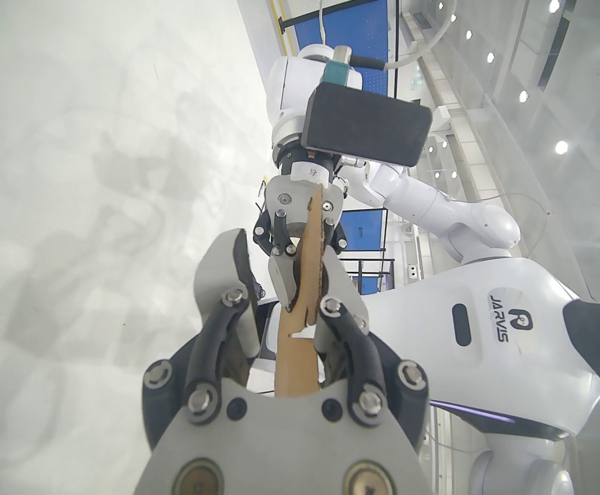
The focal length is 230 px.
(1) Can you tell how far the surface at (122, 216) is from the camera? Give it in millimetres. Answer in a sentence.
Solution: The camera is separated from the surface at (122, 216) by 236 millimetres.
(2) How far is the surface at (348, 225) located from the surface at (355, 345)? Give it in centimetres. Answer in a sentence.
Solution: Measured in 3D, the distance from the surface at (348, 225) to the surface at (355, 345) is 407.4 centimetres.
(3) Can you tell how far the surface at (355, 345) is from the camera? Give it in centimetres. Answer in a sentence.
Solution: Relative to the camera, the surface at (355, 345) sits at a depth of 7.3 centimetres.
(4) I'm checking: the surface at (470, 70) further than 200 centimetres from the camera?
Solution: Yep.
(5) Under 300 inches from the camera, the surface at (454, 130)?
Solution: Yep.
